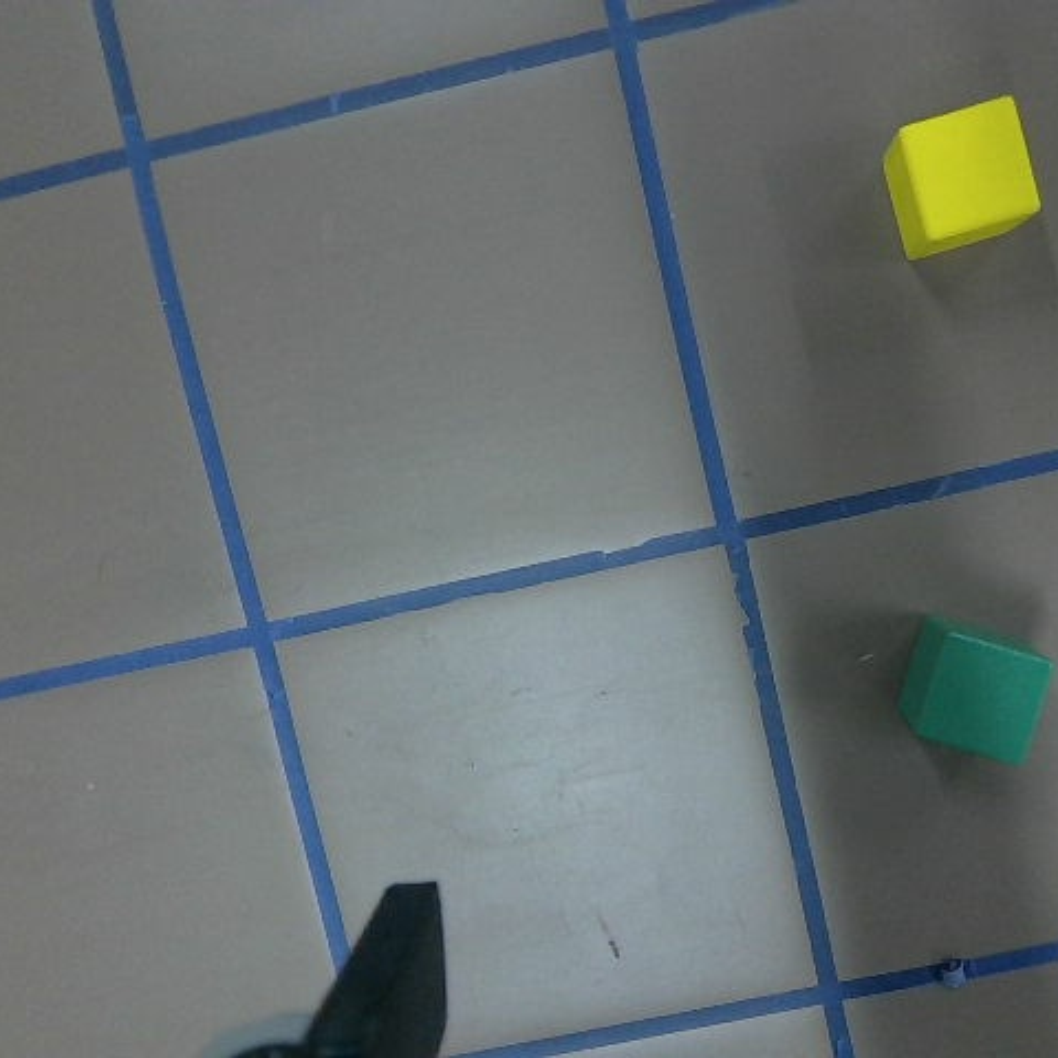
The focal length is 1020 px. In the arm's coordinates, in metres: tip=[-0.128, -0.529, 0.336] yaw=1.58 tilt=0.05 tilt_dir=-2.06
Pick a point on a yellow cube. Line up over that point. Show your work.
Yellow cube: at (957, 166)
Where the gripper would land: (723, 593)
Gap right in the picture ≈ 0.099 m
Gap up in the picture ≈ 0.187 m
Picture right, in the arm's axes = (cos(yaw), sin(yaw)) = (cos(1.58), sin(1.58)) = (-0.009, 1.000)
Picture up, in the arm's axes = (-sin(yaw), cos(yaw)) = (-1.000, -0.009)
Move = gap right × picture right + gap up × picture up = 0.099 × (-0.009, 1.000) + 0.187 × (-1.000, -0.009) = (-0.188, 0.097) m
Target = tip + move = (-0.128, -0.529) + (-0.188, 0.097) = (-0.316, -0.432) m
Length of the move = √((-0.188)² + 0.097²) = 0.212 m
Already lined up (within 0.02 m)? 0.212 ≥ 0.02, so no
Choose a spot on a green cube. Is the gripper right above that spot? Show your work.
Green cube: at (977, 684)
Where the gripper would land: (723, 593)
Gap right in the picture ≈ 0.112 m
Gap up in the picture ≈ -0.036 m
Picture right, in the arm's axes = (cos(yaw), sin(yaw)) = (cos(1.58), sin(1.58)) = (-0.009, 1.000)
Picture up, in the arm's axes = (-sin(yaw), cos(yaw)) = (-1.000, -0.009)
Move = gap right × picture right + gap up × picture up = 0.112 × (-0.009, 1.000) + (-0.036) × (-1.000, -0.009) = (0.035, 0.112) m
Target = tip + move = (-0.128, -0.529) + (0.035, 0.112) = (-0.093, -0.417) m
Length of the move = √(0.035² + 0.112²) = 0.117 m
Lined up (within 0.02 m)? 0.117 ≥ 0.02, so no
